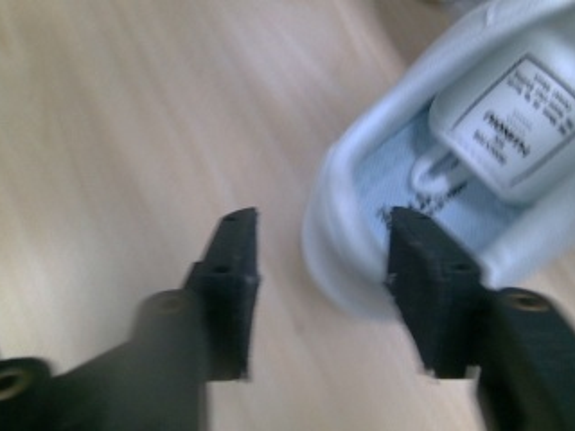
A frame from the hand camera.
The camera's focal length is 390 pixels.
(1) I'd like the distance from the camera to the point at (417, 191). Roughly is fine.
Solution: Roughly 173 millimeters from the viewpoint.
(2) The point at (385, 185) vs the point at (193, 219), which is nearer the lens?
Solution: The point at (385, 185) is closer to the camera.
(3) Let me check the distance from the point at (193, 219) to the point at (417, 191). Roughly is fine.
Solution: Around 121 millimeters, point to point.
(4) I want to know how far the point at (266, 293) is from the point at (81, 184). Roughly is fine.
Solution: roughly 124 millimeters
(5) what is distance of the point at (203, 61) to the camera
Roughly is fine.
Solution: About 237 millimeters.
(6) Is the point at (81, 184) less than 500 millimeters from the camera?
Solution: Yes.
